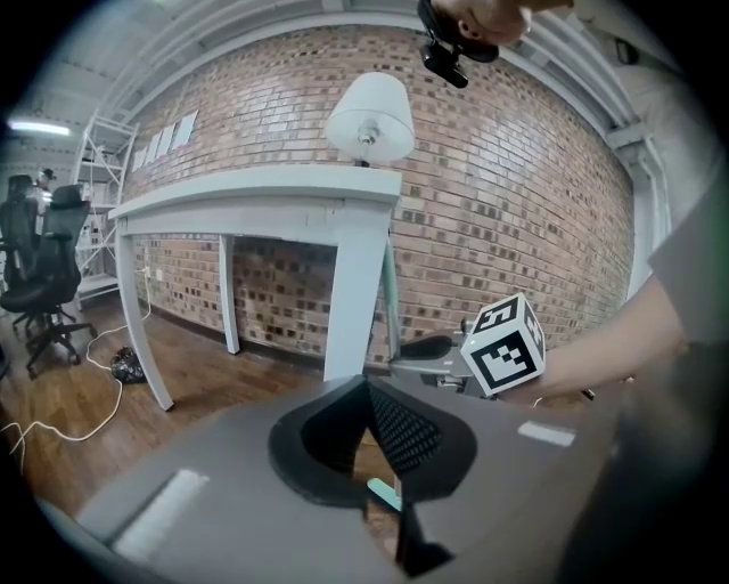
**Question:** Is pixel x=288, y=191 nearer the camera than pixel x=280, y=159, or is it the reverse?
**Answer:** pixel x=288, y=191

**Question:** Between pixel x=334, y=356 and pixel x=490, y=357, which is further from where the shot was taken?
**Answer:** pixel x=334, y=356

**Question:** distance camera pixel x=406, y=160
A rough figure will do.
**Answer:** 26 inches

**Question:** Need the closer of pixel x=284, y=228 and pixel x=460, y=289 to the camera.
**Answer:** pixel x=284, y=228

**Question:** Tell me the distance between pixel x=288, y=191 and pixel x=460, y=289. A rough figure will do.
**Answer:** 33 inches

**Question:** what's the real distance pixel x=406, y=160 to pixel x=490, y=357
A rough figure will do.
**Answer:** 33 inches

